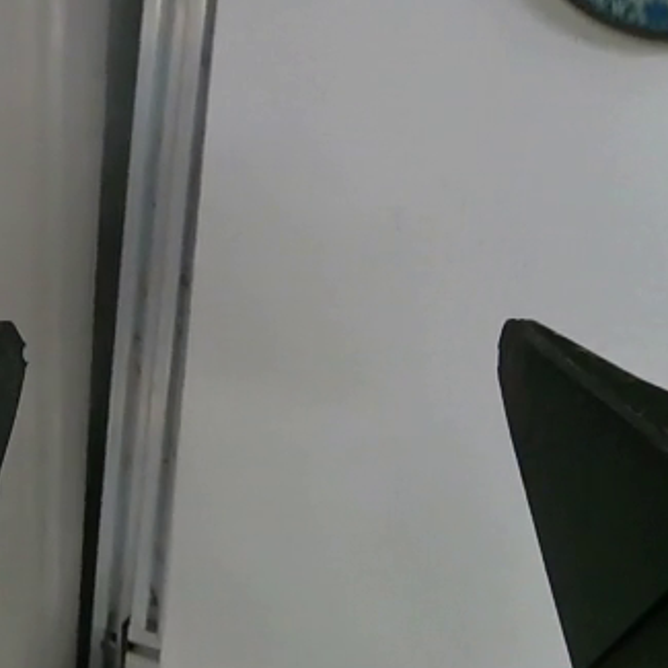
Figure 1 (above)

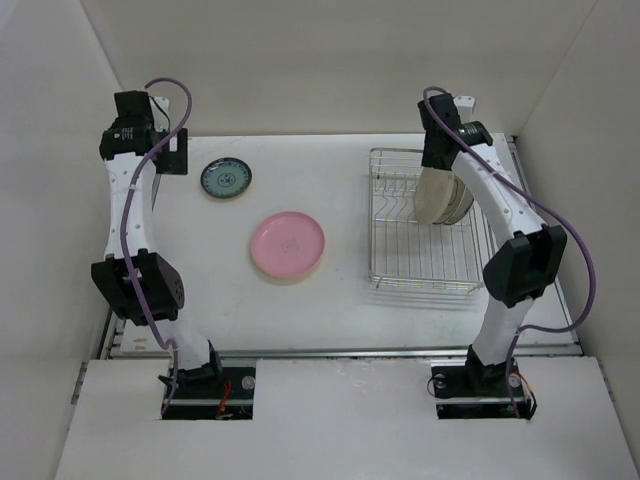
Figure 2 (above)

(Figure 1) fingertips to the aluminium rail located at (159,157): 29.2 cm
